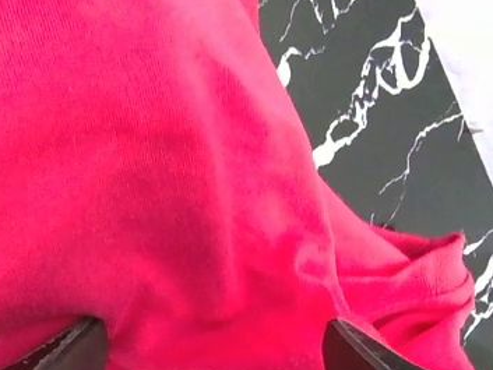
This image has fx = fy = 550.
Robot, is the cloth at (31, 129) under 3 centimetres from your finger tips?
no
